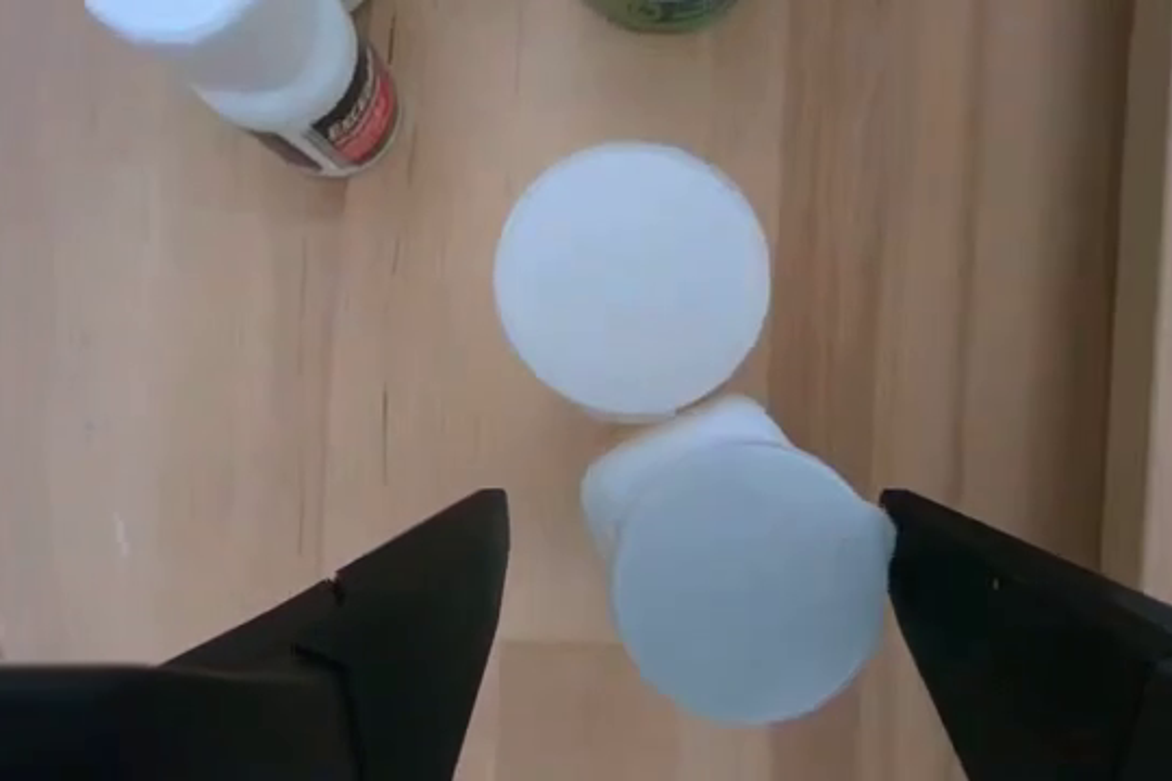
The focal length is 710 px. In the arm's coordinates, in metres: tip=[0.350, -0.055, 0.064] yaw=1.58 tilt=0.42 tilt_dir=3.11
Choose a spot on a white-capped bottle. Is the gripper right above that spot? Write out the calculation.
White-capped bottle: pixel (747, 586)
Going straight down, the gripper lands at: (705, 515)
Offset right in the image ≈ 0.004 m
Offset up in the image ≈ -0.007 m
Image right, in the arm's axes = (cos(yaw), sin(yaw)) = (cos(1.58), sin(1.58)) = (-0.009, 1.000)
Image up, in the arm's axes = (-sin(yaw), cos(yaw)) = (-1.000, -0.009)
Move = offset right × image right + offset up × image up = 0.004 × (-0.009, 1.000) + (-0.007) × (-1.000, -0.009) = (0.007, 0.004) m
New position = tip + move = (0.350, -0.055) + (0.007, 0.004) = (0.357, -0.051) m
Distance to move = √(0.007² + 0.004²) = 0.008 m
Lined up (within 0.02 m)? 0.008 < 0.02, so yes
